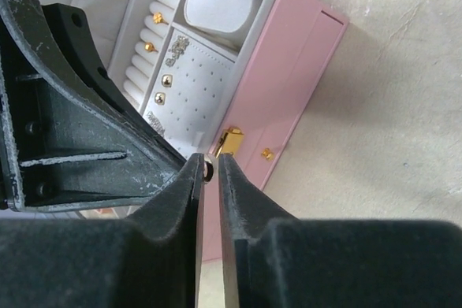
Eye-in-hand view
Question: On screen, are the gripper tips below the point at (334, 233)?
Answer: No.

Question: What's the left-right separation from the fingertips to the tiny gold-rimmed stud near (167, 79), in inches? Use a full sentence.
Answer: The left/right gap between the gripper fingers and the tiny gold-rimmed stud near (167, 79) measures 1.4 in left.

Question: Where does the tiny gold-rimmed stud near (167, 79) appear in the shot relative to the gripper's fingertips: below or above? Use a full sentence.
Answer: In the shot, the tiny gold-rimmed stud near (167, 79) is above the gripper's fingertips.

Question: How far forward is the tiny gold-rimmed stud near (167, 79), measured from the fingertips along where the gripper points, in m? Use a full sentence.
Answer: The axial distance from the jaws to the tiny gold-rimmed stud near (167, 79) is 0.122 m.

